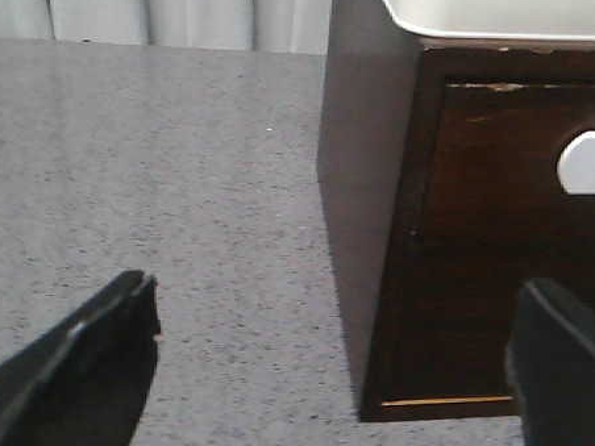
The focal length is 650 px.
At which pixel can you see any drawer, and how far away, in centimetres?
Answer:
(512, 175), 27.5 cm
